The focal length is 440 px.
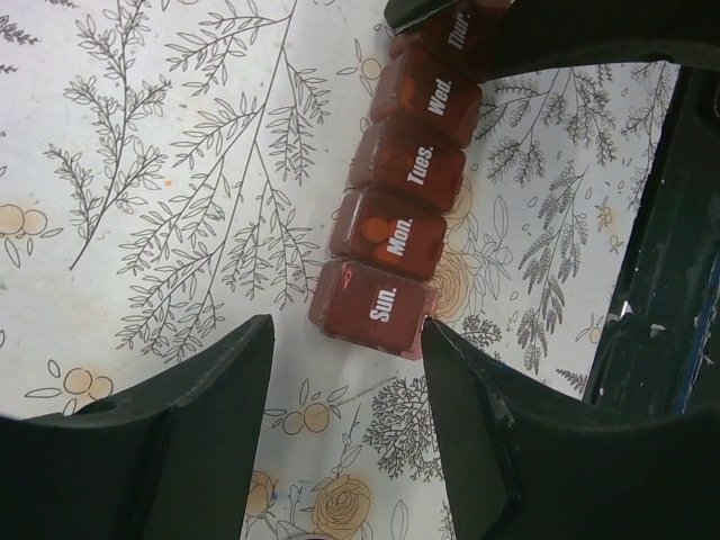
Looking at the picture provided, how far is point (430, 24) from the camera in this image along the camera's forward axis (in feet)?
0.55

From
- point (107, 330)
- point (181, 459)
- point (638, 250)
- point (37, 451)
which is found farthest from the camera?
point (638, 250)

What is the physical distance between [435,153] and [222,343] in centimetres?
10.8

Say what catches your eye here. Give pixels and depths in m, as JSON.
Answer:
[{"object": "strip", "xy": [401, 192], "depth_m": 0.164}]

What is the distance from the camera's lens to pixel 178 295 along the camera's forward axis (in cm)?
16.7

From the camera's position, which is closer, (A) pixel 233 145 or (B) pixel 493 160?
(A) pixel 233 145

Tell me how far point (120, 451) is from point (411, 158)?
139mm

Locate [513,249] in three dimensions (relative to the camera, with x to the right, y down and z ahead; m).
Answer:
(0.080, -0.012, 0.216)

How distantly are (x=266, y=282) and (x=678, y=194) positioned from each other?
24.3 centimetres

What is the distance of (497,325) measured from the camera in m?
0.21

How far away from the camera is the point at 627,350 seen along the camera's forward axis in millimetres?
246

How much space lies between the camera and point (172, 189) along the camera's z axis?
0.543 feet

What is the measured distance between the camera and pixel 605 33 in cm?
14.4

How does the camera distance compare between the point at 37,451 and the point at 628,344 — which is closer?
the point at 37,451

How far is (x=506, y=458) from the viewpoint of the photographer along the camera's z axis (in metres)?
0.07

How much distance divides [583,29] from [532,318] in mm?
128

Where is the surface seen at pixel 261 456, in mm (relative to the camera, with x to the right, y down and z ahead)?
(-37, 74, 180)

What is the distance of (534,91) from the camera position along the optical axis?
0.712ft
